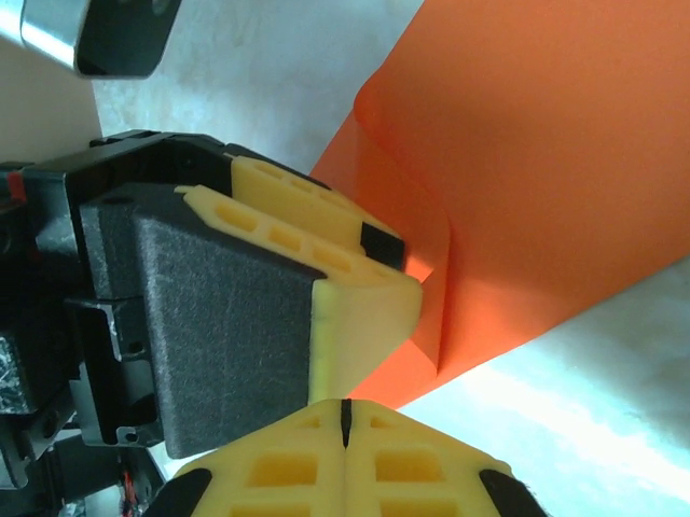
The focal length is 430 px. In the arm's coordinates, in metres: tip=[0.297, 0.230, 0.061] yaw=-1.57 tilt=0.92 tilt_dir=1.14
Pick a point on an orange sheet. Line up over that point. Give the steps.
Orange sheet: pixel (515, 139)
Spot straight below the gripper: (477, 369)
Offset right in the image ≈ 0.010 m
Offset up in the image ≈ 0.066 m
Image right, in the arm's axes = (cos(yaw), sin(yaw)) = (cos(-1.57), sin(-1.57)) = (0.001, -1.000)
Image up, in the arm's axes = (-sin(yaw), cos(yaw)) = (1.000, 0.001)
Move = offset right × image right + offset up × image up = 0.010 × (0.001, -1.000) + 0.066 × (1.000, 0.001) = (0.066, -0.010) m
Goal = tip + move = (0.297, 0.230) + (0.066, -0.010) = (0.363, 0.220) m
Length of the move = √(0.066² + (-0.010)²) = 0.067 m
Lined up before moving (within 0.02 m)? 0.067 ≥ 0.02, so no
